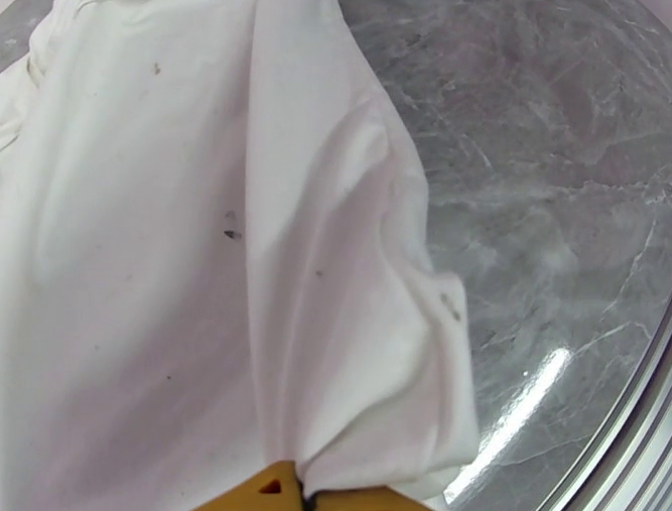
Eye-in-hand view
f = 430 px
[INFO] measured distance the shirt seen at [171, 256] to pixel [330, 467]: 19.0cm.
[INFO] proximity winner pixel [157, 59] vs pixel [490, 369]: Pixel [490, 369].
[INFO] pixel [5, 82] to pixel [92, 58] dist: 11.3cm.
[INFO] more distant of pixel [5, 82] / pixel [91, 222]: Pixel [5, 82].
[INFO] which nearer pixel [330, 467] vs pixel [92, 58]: Pixel [330, 467].
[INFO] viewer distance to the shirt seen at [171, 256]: 23.4cm.
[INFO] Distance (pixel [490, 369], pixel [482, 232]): 7.8cm.
